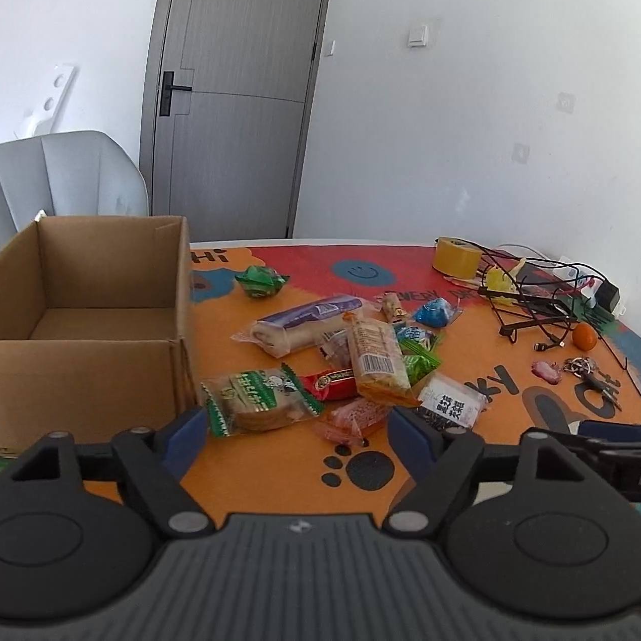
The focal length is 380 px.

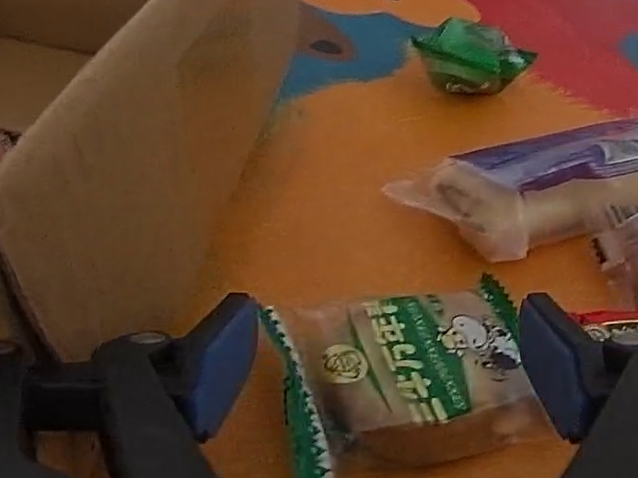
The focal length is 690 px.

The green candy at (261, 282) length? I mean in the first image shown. Around 5.4 cm, longest side.
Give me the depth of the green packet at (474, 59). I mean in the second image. 30.0 cm or so.
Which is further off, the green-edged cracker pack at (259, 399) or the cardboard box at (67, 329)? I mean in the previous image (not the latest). The cardboard box, I'd say.
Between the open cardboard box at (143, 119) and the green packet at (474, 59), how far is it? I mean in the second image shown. 19.0 cm or so.
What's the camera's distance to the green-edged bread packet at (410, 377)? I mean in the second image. It's about 16.7 cm away.
